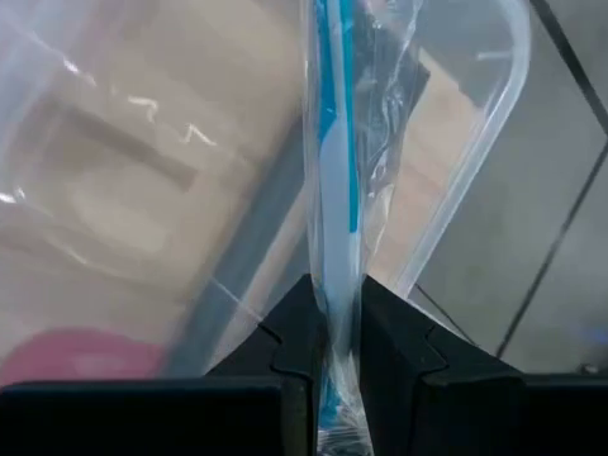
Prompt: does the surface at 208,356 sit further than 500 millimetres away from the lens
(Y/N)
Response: N

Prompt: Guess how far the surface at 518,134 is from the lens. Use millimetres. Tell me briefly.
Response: From the viewpoint of this photo, the surface at 518,134 is 1812 millimetres away.

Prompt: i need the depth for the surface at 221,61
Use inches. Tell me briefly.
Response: The estimated depth of the surface at 221,61 from the camera is 10.5 inches.

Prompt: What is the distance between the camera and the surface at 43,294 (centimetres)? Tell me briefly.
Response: From the viewpoint of this photo, the surface at 43,294 is 25.0 centimetres away.

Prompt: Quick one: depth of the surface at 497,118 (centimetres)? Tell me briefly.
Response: The estimated depth of the surface at 497,118 from the camera is 19.8 centimetres.

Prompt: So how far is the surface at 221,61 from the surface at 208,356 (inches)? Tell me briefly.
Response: The surface at 208,356 lies at a distance from the surface at 221,61 of about 8.5 inches.

